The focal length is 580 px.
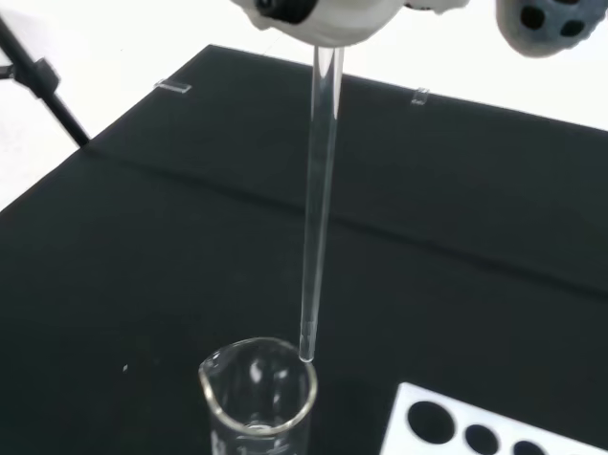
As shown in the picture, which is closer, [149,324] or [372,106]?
[149,324]

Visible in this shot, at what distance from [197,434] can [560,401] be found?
28.7cm

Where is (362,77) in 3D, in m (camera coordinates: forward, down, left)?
(0.877, -0.225, -0.087)

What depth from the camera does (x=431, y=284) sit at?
1.844ft

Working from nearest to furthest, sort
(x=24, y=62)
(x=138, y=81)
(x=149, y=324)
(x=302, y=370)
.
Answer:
(x=302, y=370) → (x=149, y=324) → (x=24, y=62) → (x=138, y=81)

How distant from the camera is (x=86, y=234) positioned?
0.58 meters

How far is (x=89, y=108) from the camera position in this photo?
1.93 m

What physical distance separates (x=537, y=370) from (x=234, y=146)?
1.384 feet

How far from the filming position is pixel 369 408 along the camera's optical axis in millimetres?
456

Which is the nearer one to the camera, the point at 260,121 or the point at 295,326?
the point at 295,326

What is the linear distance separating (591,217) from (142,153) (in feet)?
1.70

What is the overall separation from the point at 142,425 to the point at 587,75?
0.85 m

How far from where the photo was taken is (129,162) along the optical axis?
677 mm

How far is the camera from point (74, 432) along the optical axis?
0.43 meters

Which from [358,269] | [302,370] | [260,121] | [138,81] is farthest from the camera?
[138,81]

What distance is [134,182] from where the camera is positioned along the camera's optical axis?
652 millimetres

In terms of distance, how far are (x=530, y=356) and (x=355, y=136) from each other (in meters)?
0.36

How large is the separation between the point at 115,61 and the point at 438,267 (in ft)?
6.16

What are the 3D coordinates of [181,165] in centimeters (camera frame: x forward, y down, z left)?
(68.0, -7.2, 14.2)

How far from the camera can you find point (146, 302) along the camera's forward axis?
522 millimetres

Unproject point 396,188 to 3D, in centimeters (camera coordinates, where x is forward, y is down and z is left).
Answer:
(67.4, -4.5, -10.7)

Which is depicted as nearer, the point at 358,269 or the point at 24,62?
the point at 358,269

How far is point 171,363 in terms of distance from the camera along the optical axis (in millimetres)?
475
